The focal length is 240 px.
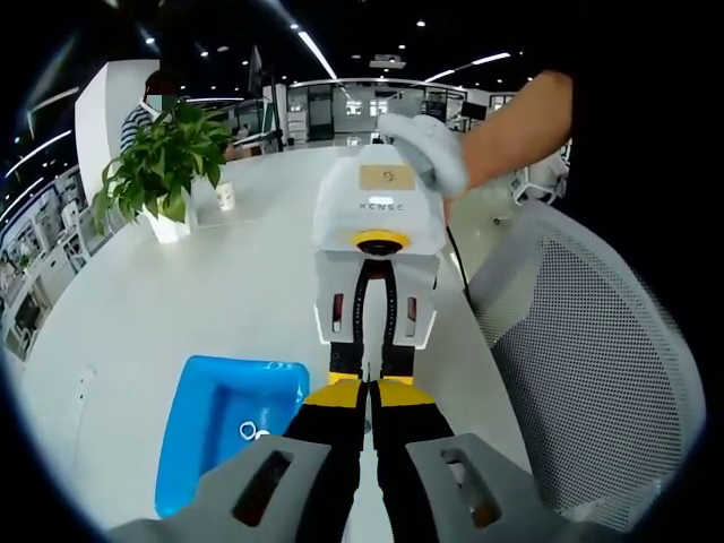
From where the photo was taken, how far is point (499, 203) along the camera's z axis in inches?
107.04

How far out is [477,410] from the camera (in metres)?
0.181

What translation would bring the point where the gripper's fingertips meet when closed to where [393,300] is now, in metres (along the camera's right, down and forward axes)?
(0.015, -0.040, 0.044)

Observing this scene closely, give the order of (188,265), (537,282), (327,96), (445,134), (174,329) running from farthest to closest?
(327,96) > (188,265) > (174,329) > (537,282) > (445,134)

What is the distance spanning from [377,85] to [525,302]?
6113mm

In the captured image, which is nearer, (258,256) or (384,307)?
(384,307)

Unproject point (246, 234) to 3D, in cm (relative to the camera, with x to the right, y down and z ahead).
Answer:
(-25.3, -7.9, 45.7)

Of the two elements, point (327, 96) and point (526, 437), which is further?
point (327, 96)

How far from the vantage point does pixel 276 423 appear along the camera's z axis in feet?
0.569

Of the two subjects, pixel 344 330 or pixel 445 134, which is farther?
pixel 344 330

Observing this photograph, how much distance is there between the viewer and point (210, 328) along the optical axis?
25.9cm

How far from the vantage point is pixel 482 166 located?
19.5 cm

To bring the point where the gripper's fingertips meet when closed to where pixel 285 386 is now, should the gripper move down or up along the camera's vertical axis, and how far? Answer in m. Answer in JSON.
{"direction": "down", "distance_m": 0.041}

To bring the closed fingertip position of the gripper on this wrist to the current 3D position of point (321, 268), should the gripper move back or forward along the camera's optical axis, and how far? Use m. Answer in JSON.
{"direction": "forward", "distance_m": 0.048}

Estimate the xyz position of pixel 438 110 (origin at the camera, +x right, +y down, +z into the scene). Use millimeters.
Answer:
(1794, -3984, 4689)

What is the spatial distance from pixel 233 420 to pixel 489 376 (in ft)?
0.855

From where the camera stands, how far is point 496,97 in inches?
171.10

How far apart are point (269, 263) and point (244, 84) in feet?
19.604

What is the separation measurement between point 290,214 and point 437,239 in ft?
1.565

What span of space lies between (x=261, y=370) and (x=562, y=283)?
0.309m

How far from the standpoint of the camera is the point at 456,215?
2325 millimetres

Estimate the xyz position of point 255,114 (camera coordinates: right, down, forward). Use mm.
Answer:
(-2572, -3668, 4233)

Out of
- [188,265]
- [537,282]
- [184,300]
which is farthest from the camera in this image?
[188,265]

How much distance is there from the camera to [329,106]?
4676mm

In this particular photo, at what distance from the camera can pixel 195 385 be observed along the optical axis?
160 millimetres

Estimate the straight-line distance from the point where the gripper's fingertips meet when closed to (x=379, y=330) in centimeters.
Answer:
15.1

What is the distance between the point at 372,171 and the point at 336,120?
6.034 metres
